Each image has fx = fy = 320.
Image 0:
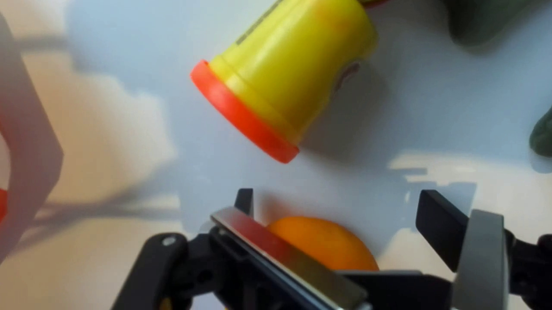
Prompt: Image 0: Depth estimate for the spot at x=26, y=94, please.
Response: By my estimate, the spot at x=26, y=94 is 14.9cm from the camera.

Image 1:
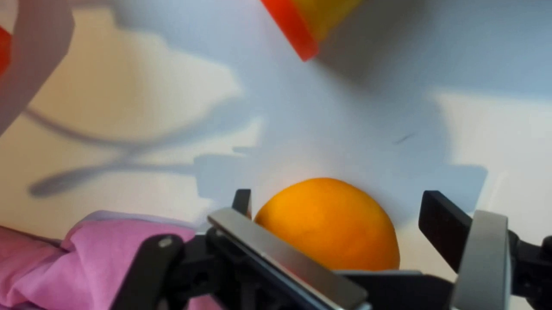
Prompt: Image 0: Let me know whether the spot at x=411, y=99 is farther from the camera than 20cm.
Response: No.

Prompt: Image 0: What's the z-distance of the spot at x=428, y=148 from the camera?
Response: The photo places the spot at x=428, y=148 at a depth of 15.9cm.

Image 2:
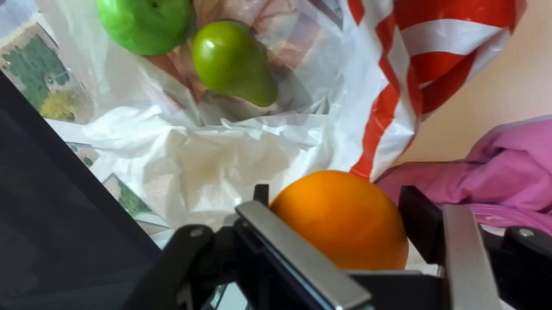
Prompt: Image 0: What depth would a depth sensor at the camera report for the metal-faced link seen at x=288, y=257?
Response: By my estimate, the metal-faced link seen at x=288, y=257 is 9.0cm from the camera.

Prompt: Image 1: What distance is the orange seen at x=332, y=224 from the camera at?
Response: The camera is separated from the orange seen at x=332, y=224 by 15.0cm.

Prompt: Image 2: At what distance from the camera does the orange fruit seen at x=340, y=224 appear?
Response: By my estimate, the orange fruit seen at x=340, y=224 is 13.6cm from the camera.

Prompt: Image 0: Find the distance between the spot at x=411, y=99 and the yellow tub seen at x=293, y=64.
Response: The straight-line distance between the spot at x=411, y=99 and the yellow tub seen at x=293, y=64 is 7.4cm.

